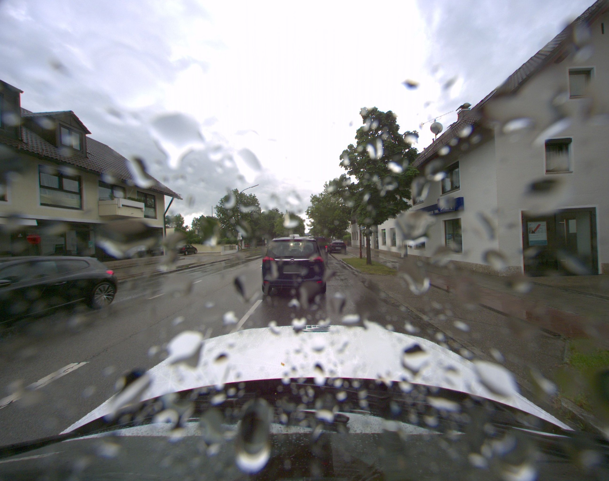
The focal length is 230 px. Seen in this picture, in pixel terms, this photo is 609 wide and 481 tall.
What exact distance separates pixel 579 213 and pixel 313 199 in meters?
35.2

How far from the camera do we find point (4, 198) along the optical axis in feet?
35.8

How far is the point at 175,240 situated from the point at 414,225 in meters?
33.3

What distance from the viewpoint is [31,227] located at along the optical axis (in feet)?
38.5

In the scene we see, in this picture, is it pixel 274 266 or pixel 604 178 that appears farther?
pixel 604 178

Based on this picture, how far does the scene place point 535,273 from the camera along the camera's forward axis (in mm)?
8004

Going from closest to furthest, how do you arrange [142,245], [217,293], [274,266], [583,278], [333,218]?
[274,266] → [217,293] → [583,278] → [142,245] → [333,218]

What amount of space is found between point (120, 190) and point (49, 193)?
16.2 ft

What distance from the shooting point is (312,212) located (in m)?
37.3

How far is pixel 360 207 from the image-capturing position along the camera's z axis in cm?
1143

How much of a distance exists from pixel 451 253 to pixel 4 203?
21.5 metres

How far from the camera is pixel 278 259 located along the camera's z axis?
19.1 ft

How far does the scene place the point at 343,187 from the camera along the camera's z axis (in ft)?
39.4

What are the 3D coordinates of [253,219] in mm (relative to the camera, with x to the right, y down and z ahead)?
(-9908, -3393, 40762)

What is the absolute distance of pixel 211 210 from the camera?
3523 centimetres

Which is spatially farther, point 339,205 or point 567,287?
point 339,205

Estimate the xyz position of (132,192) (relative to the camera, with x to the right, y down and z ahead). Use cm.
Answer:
(-1421, -375, 1835)

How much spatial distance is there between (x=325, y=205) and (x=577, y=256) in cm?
3265

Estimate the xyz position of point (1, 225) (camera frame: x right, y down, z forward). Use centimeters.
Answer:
(-1329, -60, 986)

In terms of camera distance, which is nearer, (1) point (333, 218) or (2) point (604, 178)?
(2) point (604, 178)

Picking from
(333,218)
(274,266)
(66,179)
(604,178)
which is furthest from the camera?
(333,218)

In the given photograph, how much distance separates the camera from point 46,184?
12.8 metres

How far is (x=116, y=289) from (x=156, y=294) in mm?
1049
